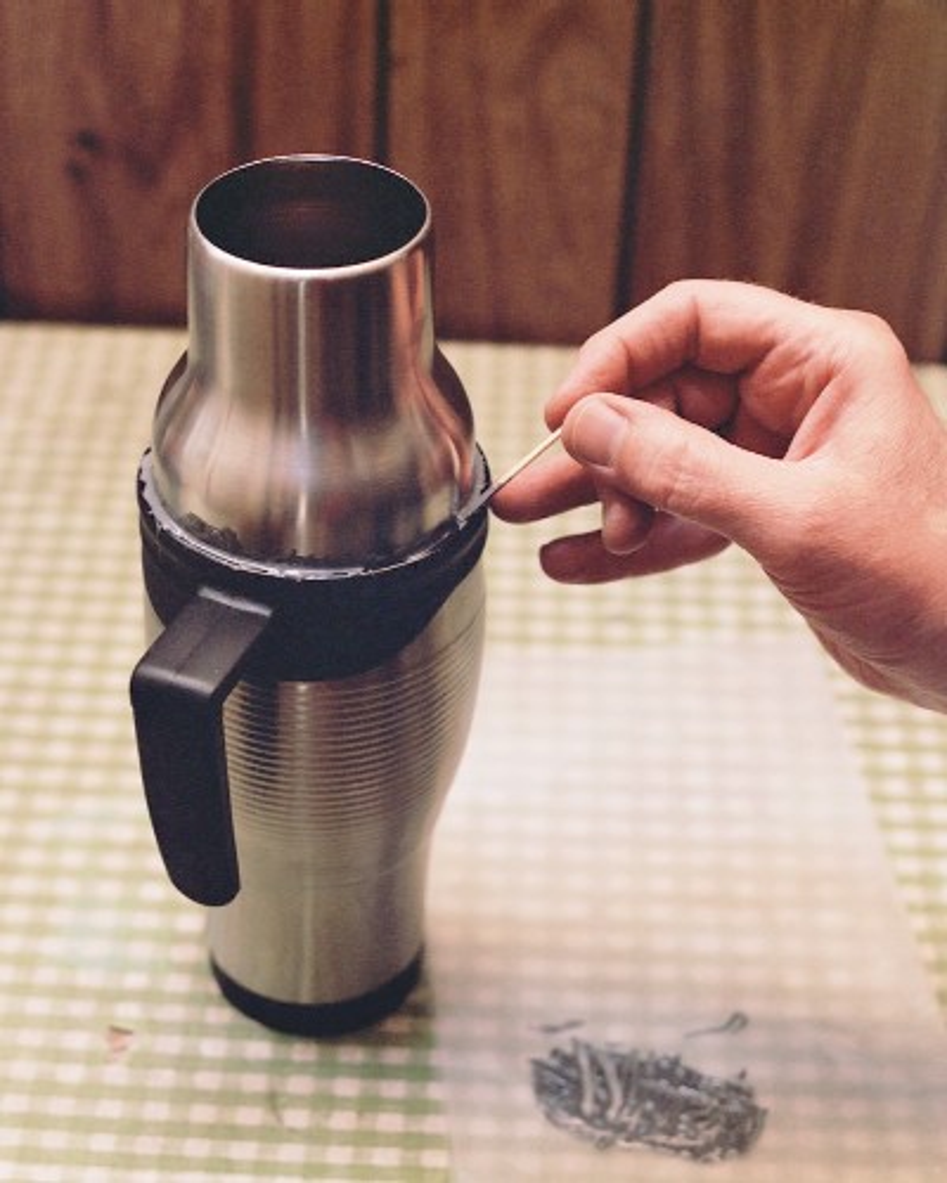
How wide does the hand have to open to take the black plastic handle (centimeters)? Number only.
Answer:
2.2
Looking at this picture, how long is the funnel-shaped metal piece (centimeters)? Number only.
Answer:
10.7
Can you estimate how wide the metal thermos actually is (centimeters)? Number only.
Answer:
8.9
